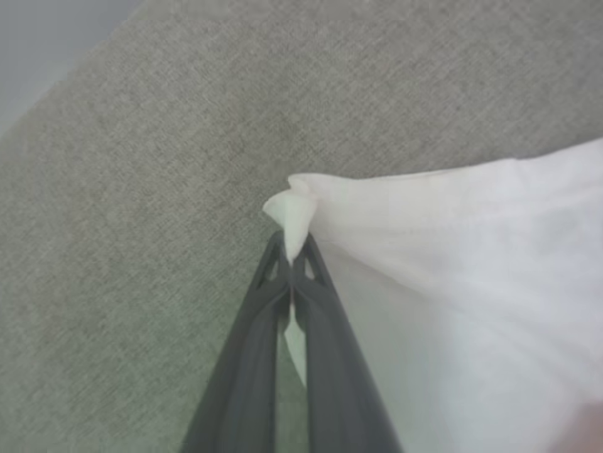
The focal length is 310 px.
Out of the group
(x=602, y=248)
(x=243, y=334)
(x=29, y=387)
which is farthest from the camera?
(x=29, y=387)

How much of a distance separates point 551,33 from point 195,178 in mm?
138

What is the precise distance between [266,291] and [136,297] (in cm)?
6.1

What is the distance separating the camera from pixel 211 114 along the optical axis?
0.113 meters

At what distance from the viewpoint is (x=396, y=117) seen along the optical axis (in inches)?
4.15

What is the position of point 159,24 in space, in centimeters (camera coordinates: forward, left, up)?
(12.1, 5.7, 8.2)

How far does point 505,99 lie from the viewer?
4.03 inches

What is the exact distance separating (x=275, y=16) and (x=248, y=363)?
0.394 ft

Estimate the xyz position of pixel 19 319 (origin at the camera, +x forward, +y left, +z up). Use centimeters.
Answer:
(11.7, 10.8, -3.6)

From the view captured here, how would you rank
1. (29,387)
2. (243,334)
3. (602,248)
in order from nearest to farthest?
(243,334)
(602,248)
(29,387)

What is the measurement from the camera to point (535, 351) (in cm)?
9.5

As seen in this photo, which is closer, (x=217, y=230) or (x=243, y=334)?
(x=243, y=334)

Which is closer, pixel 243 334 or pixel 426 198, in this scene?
pixel 243 334

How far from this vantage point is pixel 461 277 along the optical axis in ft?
0.323

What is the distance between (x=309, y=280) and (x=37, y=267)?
0.111 metres

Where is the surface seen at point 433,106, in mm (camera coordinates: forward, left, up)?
(104, -46, 42)

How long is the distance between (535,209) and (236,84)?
0.367 feet

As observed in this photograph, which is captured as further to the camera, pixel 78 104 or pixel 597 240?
pixel 78 104

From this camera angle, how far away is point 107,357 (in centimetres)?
11.1

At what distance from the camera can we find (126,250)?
0.370 ft

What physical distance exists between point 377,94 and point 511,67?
4.8 cm

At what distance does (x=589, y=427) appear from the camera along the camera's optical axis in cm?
9.0

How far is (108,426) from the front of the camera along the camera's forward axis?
0.359 feet
